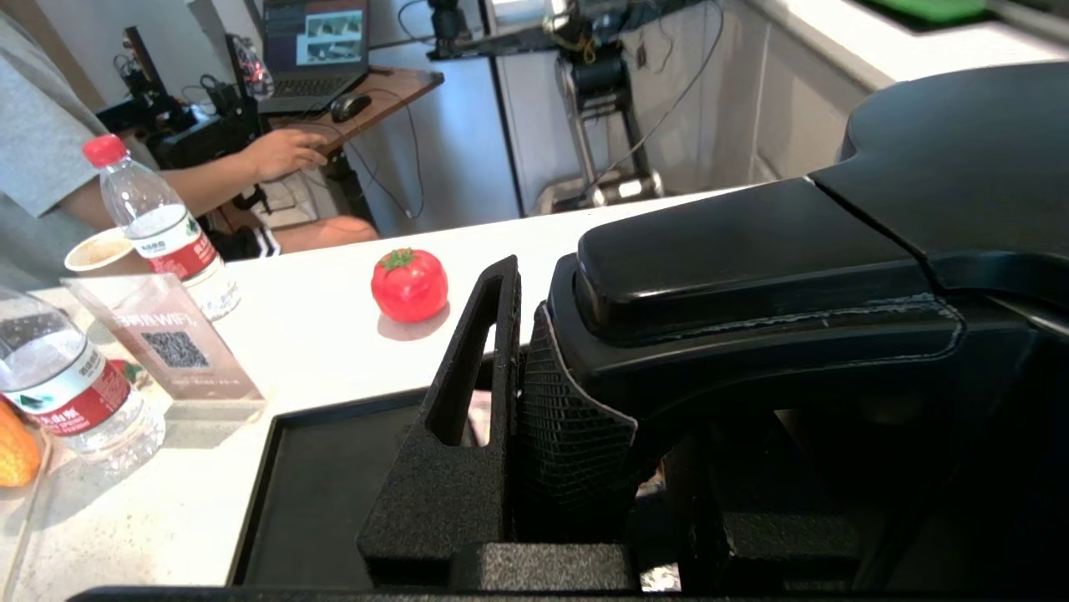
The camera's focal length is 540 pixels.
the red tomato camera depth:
20.6 inches
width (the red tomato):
2.9 inches
